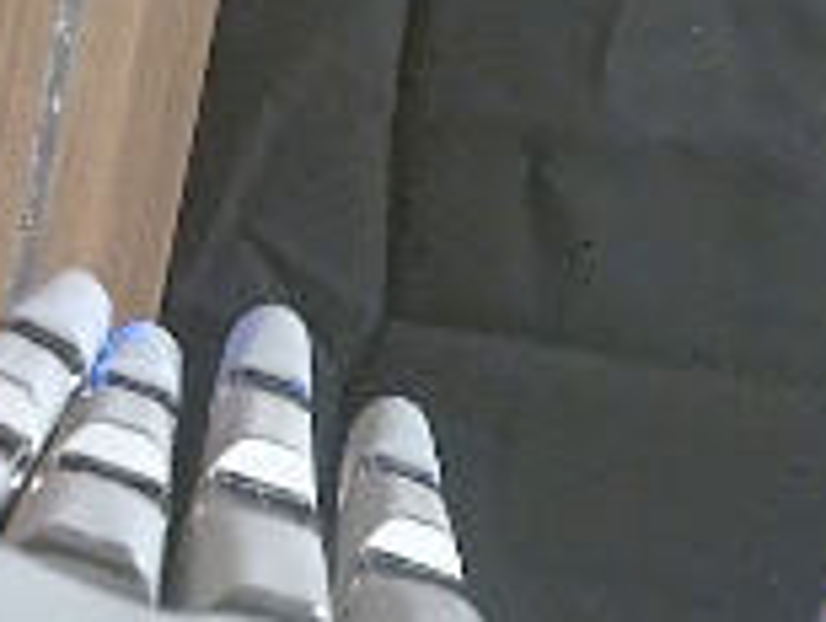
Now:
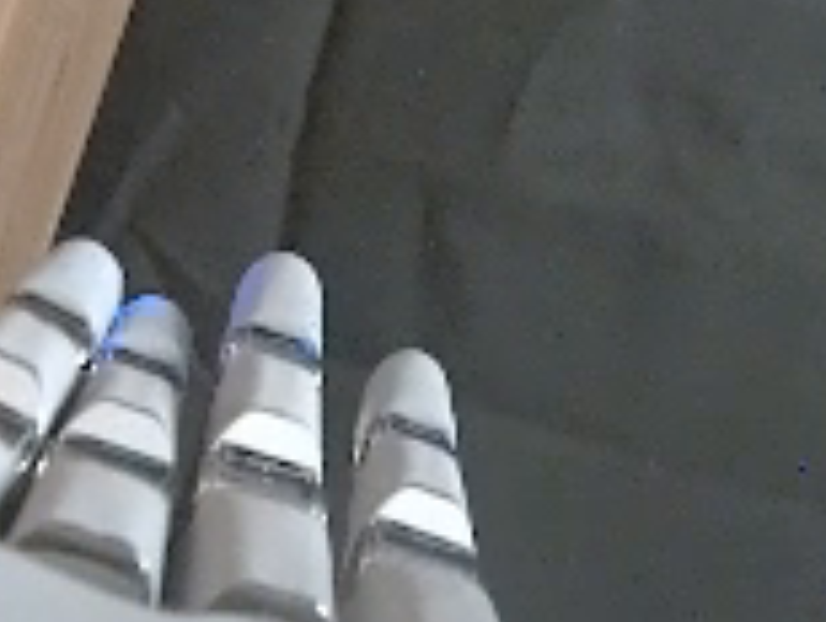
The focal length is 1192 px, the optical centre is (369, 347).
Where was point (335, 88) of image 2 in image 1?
[425, 59]
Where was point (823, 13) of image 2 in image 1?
out of view
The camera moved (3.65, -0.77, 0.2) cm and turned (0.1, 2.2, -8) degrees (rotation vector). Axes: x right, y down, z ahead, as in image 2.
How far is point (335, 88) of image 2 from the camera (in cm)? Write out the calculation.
Same point in image 1: (425, 59)
Lens distortion: small, but non-square pixels can throw off triangulation
Depth ≈ 53.2 cm
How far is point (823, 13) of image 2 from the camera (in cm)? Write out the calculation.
Same point in image 1: out of view, so can't triangulate
Depth ≈ 53.1 cm
